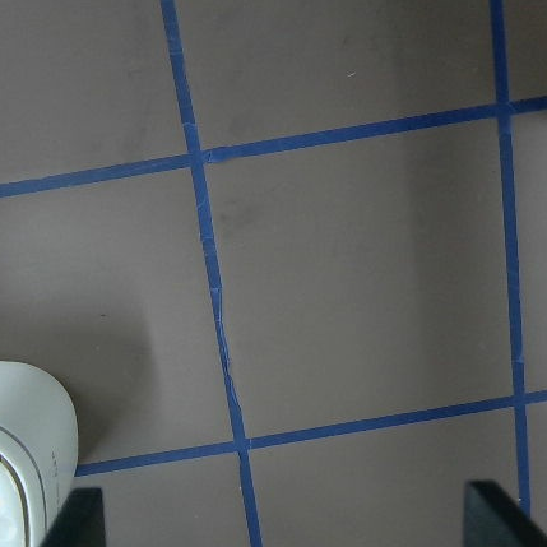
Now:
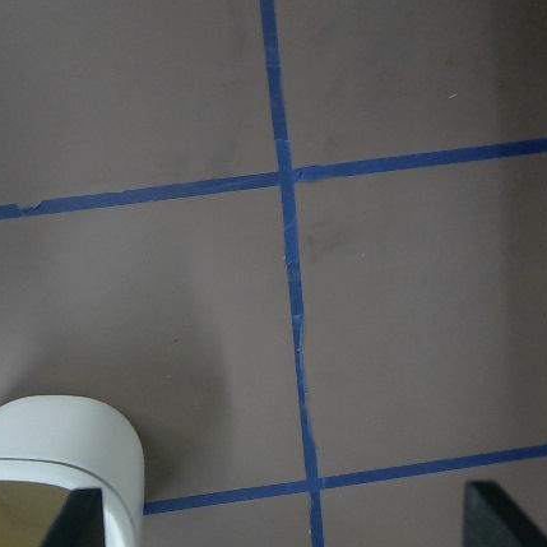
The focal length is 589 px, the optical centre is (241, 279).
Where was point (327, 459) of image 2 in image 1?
[252, 421]
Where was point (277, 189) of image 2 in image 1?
[188, 170]
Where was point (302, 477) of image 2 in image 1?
[230, 438]
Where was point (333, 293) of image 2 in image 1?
[248, 267]
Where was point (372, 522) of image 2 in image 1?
[299, 479]
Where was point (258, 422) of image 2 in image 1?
[184, 389]
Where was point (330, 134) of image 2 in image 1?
[235, 116]
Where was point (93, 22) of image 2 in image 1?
[4, 20]
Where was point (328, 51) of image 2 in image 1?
[228, 37]
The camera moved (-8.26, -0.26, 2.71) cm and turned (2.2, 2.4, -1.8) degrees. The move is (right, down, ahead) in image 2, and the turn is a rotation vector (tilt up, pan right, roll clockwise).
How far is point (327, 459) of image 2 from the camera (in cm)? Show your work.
Match in image 1: (252, 421)
Lens distortion: small
Without the rotation = (252, 421) rotated by (-2.2, -2.4, 1.8) degrees = (222, 445)
Parallax in x = 222 - 327 = -105 px
Pixels from centre = 222 - 241 = -19 px
Depth = (focal length × move right - pixels from centre × move ahead) / parallax = (589 × (-8.26) - (-19) × 2.71) / (-105) = (-4865.14 - (-51.49)) / (-105) = -4813.65 / (-105) = 45.8 cm
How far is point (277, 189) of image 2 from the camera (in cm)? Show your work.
Match in image 1: (188, 170)
Lens distortion: small
Without the rotation = (188, 170) rotated by (-2.2, -2.4, 1.8) degrees = (167, 191)
Parallax in x = 167 - 277 = -110 px
Pixels from centre = 167 - 241 = -74 px
Depth = (focal length × move right - pixels from centre × move ahead) / parallax = (589 × (-8.26) - (-74) × 2.71) / (-110) = (-4865.14 - (-200.54)) / (-110) = -4664.6 / (-110) = 42.4 cm
